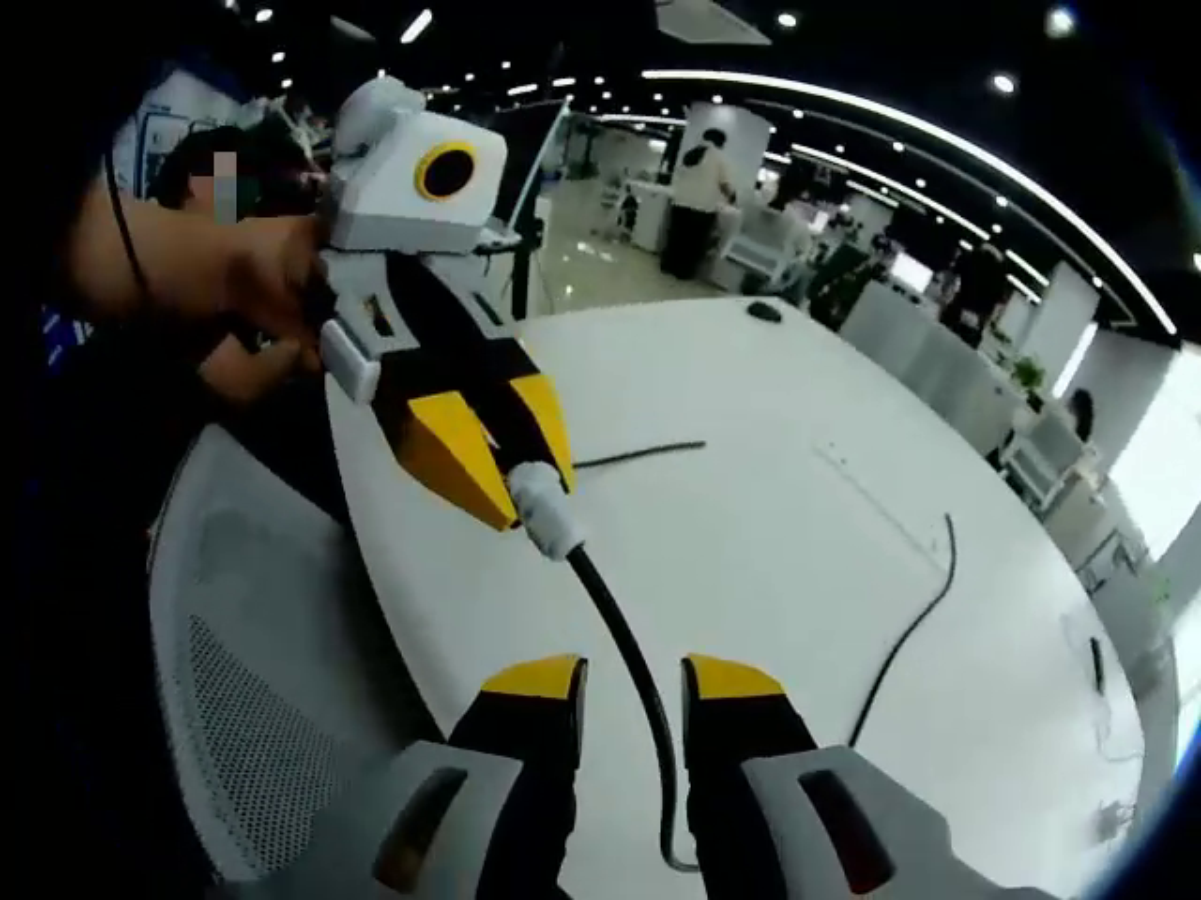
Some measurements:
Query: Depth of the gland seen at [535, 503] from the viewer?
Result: around 0.120m
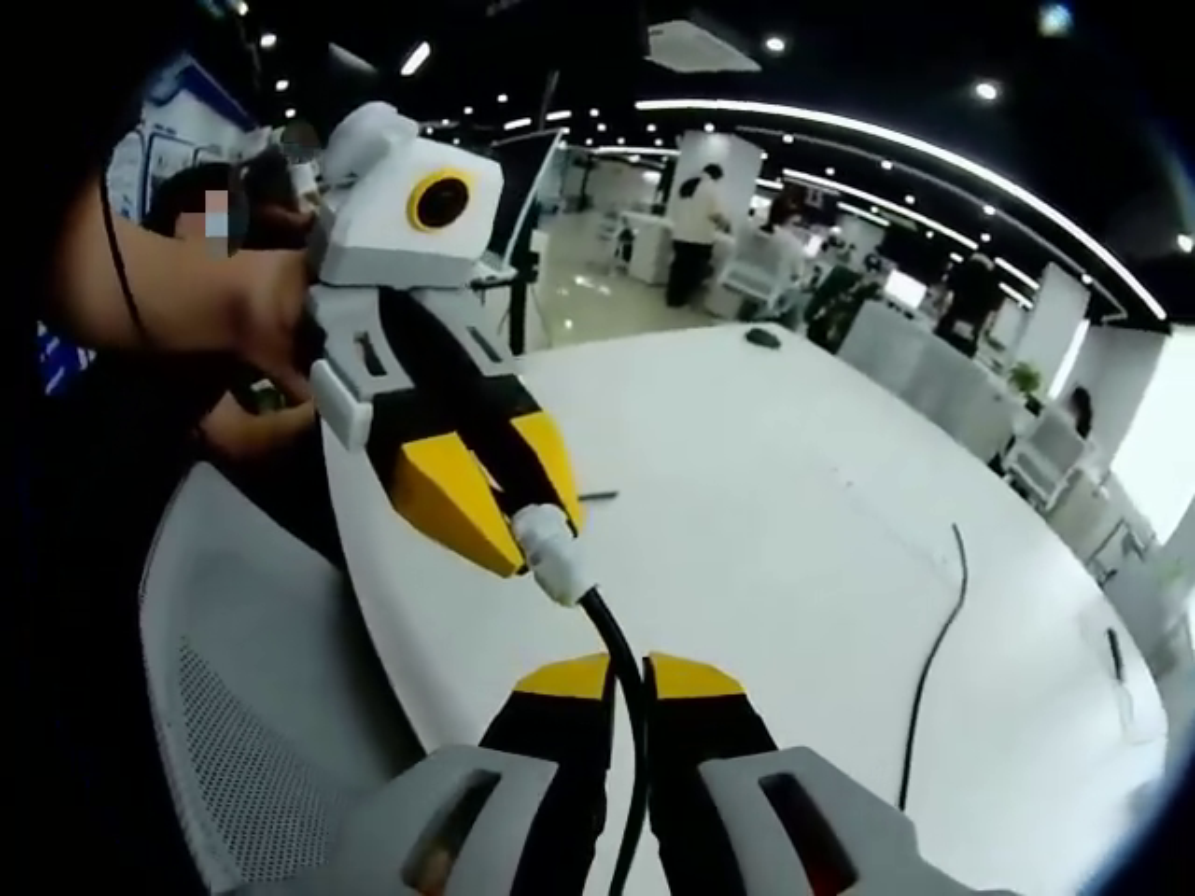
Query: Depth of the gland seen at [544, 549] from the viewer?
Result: around 0.111m
